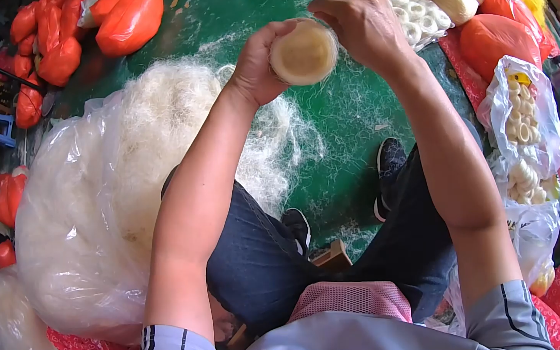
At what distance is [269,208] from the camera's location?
80.8 cm

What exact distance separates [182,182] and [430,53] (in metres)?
1.070

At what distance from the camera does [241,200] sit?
38.7cm

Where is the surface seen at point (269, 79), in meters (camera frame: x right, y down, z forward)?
(-0.015, -0.130, 0.302)

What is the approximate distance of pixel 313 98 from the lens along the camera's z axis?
0.854m

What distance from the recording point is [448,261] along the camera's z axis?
0.308 metres

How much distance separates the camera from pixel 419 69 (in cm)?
21.1

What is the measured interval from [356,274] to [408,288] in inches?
4.44

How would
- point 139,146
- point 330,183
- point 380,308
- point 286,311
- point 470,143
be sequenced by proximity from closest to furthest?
1. point 470,143
2. point 380,308
3. point 286,311
4. point 139,146
5. point 330,183

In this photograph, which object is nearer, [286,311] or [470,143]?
[470,143]

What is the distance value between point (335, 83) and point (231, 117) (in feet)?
2.198

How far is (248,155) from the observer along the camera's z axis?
0.728 m

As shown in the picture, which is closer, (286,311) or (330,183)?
(286,311)

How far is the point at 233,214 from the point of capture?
0.362 meters

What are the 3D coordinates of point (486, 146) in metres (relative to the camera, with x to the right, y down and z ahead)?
(0.889, -0.111, 0.723)

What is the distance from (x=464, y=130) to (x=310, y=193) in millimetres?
632

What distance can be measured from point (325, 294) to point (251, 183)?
1.420 ft

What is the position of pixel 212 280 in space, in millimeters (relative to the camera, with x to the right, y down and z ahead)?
(-119, 184, 370)

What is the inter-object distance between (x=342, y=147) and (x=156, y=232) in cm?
69.2

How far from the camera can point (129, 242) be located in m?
0.522

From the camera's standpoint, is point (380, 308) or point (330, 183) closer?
point (380, 308)

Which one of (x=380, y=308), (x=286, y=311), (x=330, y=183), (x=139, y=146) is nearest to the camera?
(x=380, y=308)

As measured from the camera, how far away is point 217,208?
293mm
